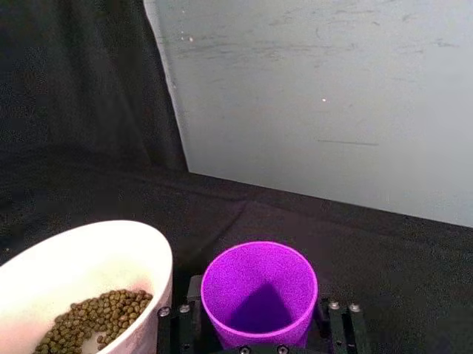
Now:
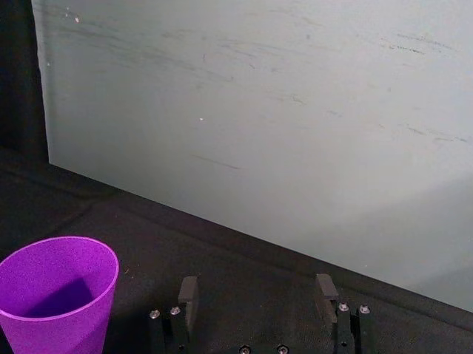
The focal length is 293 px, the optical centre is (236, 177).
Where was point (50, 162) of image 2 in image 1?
[190, 171]
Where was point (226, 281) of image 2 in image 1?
[410, 274]
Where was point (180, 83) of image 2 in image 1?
[295, 68]
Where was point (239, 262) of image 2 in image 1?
[419, 251]
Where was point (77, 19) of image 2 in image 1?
[191, 39]
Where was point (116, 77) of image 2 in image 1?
[233, 81]
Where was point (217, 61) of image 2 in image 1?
[333, 32]
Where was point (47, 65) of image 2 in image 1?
[174, 88]
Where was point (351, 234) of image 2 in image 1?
out of view
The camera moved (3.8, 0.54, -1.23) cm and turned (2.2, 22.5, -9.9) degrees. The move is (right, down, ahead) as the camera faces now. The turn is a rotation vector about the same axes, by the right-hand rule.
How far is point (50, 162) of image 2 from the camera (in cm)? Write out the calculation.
In image 1: (190, 171)
Lens distortion: small
Corrected for the turn = (190, 171) rotated by (-2.2, -22.5, 9.9) degrees = (59, 162)
Parallax in x = 59 - 50 = 9 px, too small to triangulate
Depth ~ 80.4 cm
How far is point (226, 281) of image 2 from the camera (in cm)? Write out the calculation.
In image 1: (410, 274)
Lens distortion: small
Corrected for the turn = (410, 274) rotated by (-2.2, -22.5, 9.9) degrees = (263, 290)
Parallax in x = 263 - 226 = 37 px
Pixels from centre = 263 - 236 = 27 px
Depth = (focal length * move right - pixels from centre * move ahead) / parallax = (293 * 3.8 - 27 * (-1.23)) / 37 = (1113.4 - (-33.21)) / 37 = 1146.61 / 37 = 31.0 cm
